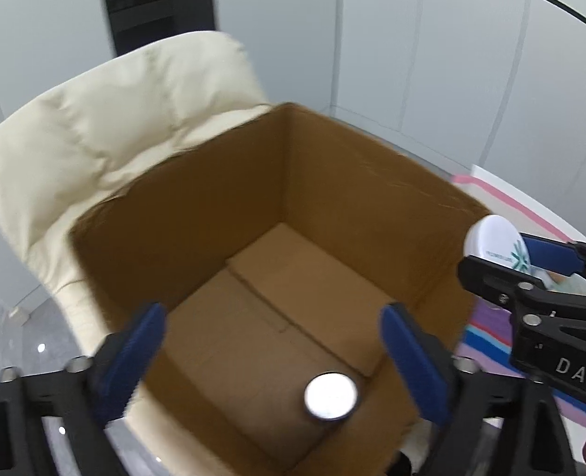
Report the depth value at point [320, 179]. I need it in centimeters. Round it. Approximately 38 centimeters.
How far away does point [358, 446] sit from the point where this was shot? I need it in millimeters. Close to 161 millimeters.
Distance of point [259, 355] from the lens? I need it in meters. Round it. 0.34 meters.
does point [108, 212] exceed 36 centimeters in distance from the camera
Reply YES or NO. NO
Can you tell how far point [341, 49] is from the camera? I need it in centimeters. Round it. Somewhere near 127 centimeters.
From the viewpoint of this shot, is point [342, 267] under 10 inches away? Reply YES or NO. NO
